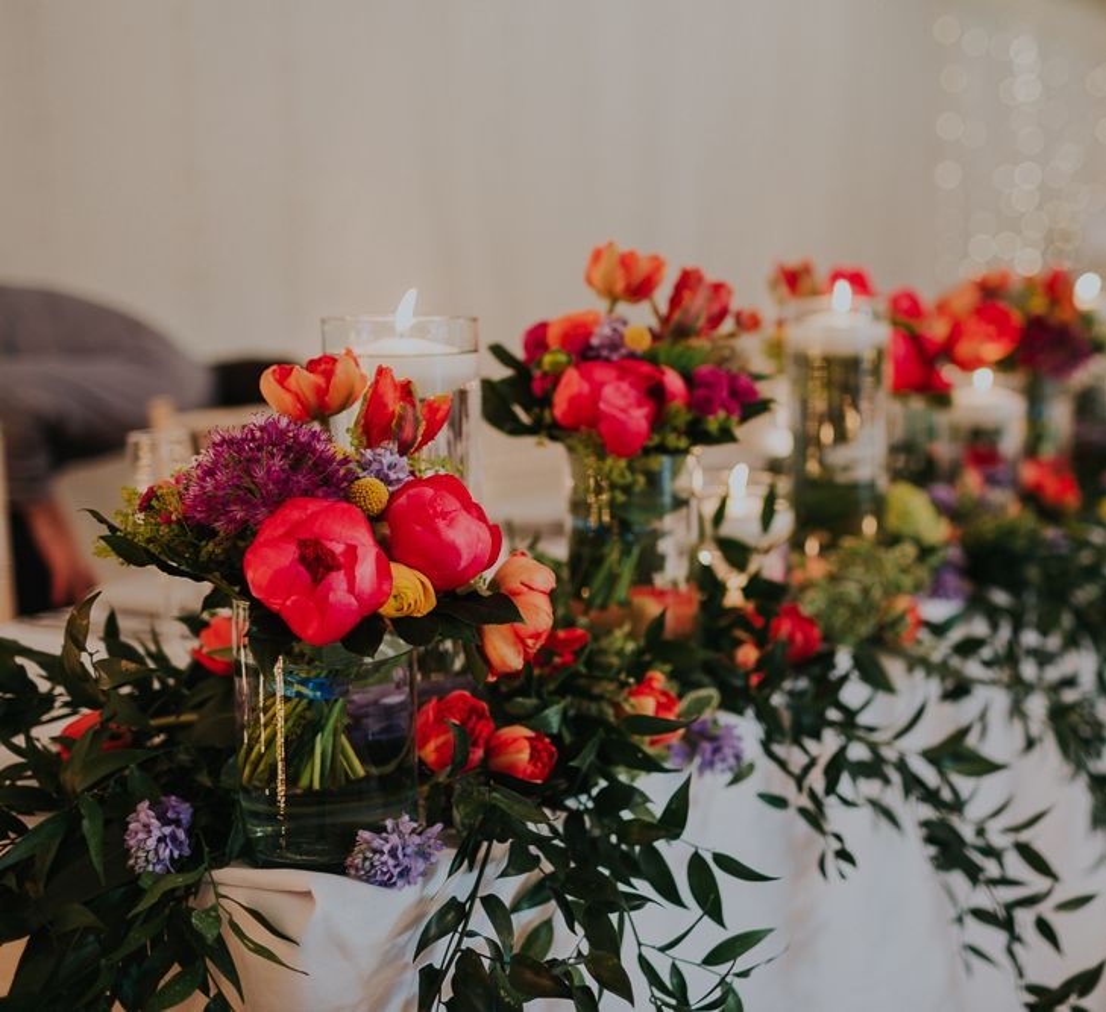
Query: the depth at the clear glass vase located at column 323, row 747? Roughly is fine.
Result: Around 1.09m
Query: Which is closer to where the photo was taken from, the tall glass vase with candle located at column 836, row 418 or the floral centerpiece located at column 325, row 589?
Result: The floral centerpiece
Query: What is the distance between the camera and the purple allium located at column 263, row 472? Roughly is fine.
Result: Around 1.04m
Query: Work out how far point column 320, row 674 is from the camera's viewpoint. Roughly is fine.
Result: Around 1.08m
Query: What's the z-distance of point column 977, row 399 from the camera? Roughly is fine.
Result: Around 2.26m
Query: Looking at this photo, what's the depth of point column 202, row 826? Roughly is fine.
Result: Around 1.13m
